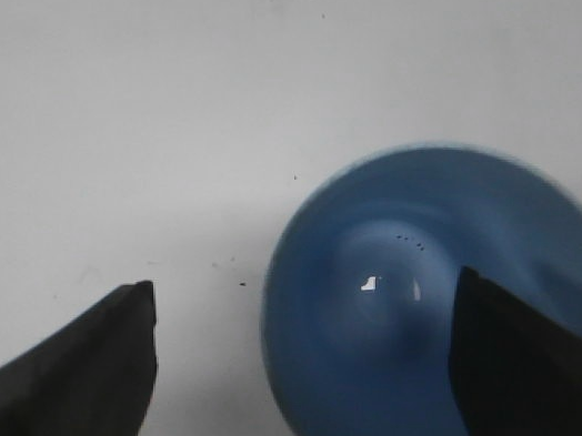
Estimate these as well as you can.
> Give a pixel on the cup, and its distance along the optical axis in centimetres.
<423, 325>, 19 cm
> Going by depth from the camera, is the spot at <465, 364> the nearer one relative to the spot at <180, 196>?
yes
> The spot at <448, 314> and the spot at <355, 422>: distance?
It comes to 6 cm.
